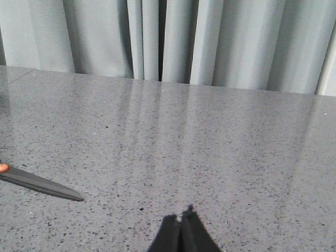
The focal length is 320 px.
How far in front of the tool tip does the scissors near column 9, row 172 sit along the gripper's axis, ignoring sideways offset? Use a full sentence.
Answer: For the fingertips to be even with the scissors near column 9, row 172, the arm must advance 0.157 m.
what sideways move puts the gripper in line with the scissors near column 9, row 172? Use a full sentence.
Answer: The left/right gap between the gripper fingers and the scissors near column 9, row 172 measures 0.146 m to the left.
